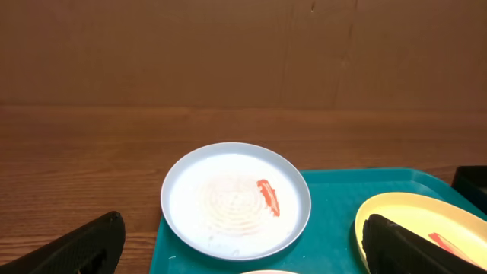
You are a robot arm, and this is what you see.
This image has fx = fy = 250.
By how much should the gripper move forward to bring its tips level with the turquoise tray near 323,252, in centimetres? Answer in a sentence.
The approach depth from the fingertips to the turquoise tray near 323,252 is about 11.9 cm.
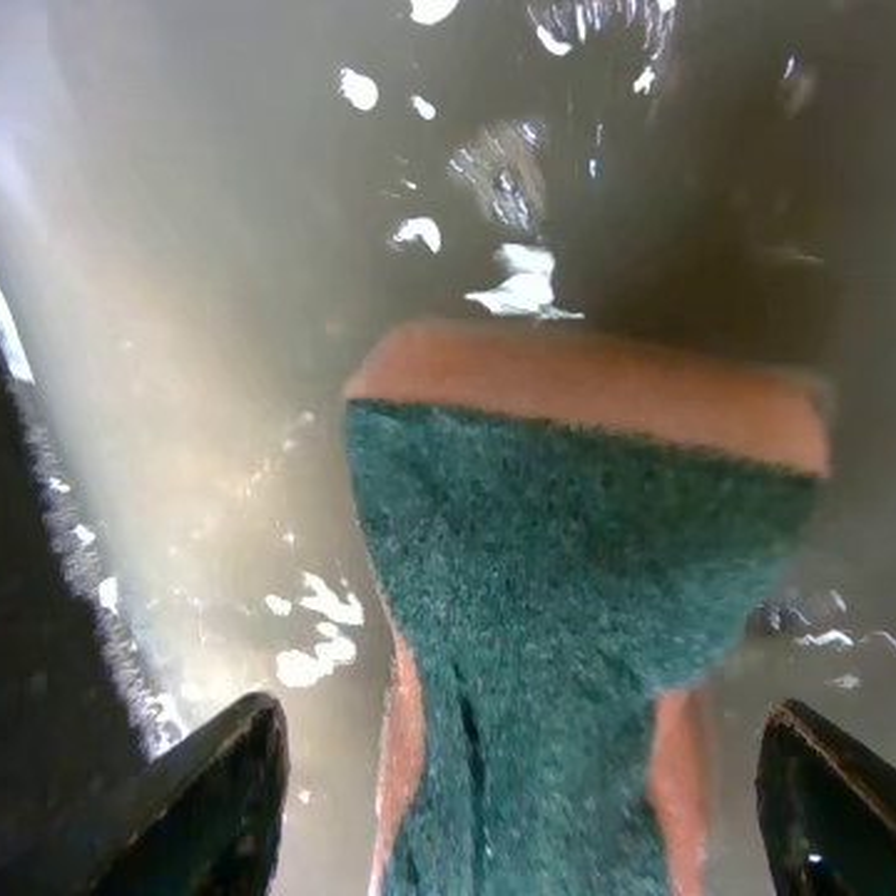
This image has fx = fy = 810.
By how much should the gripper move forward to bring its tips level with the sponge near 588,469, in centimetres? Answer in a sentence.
The approach depth from the fingertips to the sponge near 588,469 is about 0.8 cm.
